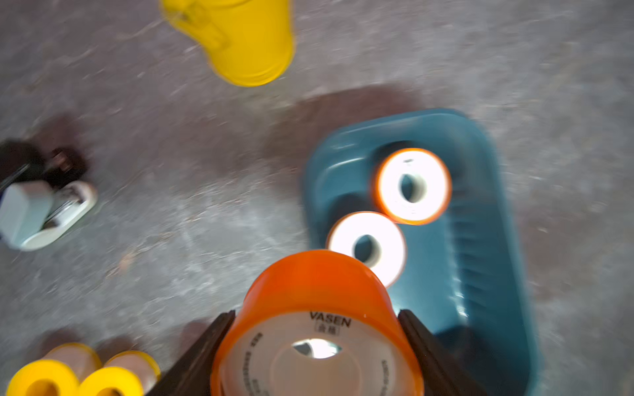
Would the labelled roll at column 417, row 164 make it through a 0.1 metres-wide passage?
yes
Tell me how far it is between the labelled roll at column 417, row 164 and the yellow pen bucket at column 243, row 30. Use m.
0.181
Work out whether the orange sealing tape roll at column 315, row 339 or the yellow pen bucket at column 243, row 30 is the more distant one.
yellow pen bucket
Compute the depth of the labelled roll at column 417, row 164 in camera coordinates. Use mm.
215
